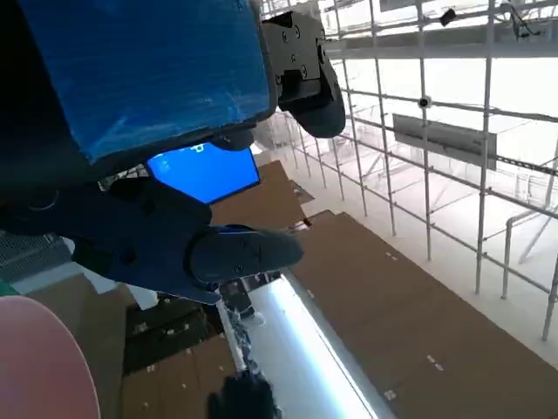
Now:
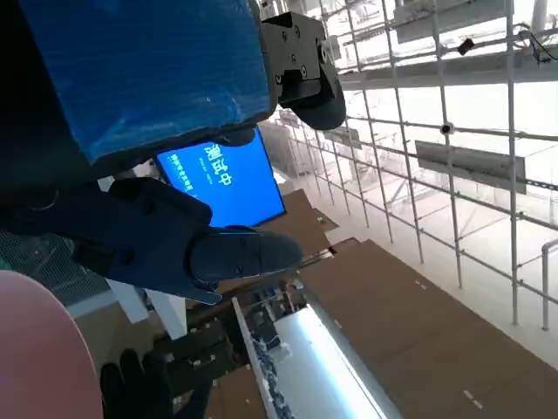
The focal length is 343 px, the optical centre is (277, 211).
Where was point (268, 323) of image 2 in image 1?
[243, 293]
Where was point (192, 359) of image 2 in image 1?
[165, 328]
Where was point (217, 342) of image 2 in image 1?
[191, 312]
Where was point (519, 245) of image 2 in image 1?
[485, 219]
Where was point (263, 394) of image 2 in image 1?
[237, 361]
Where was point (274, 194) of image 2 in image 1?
[249, 165]
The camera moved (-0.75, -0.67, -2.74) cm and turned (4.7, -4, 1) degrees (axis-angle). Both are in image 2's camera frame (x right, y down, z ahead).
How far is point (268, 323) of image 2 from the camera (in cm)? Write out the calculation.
Same point in image 1: (243, 293)
Lens distortion: small
Corrected for the turn = (243, 293) rotated by (-4.7, 4, -1) degrees = (268, 323)
Parallax in x = 268 - 268 = 0 px, too small to triangulate
Estimated depth ~ 326.5 cm
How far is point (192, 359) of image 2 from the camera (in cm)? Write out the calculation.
Same point in image 1: (165, 328)
Lens distortion: small
Corrected for the turn = (165, 328) rotated by (-4.7, 4, -1) degrees = (190, 359)
Parallax in x = 190 - 192 = -2 px, too small to triangulate
Estimated depth ~ 287.0 cm
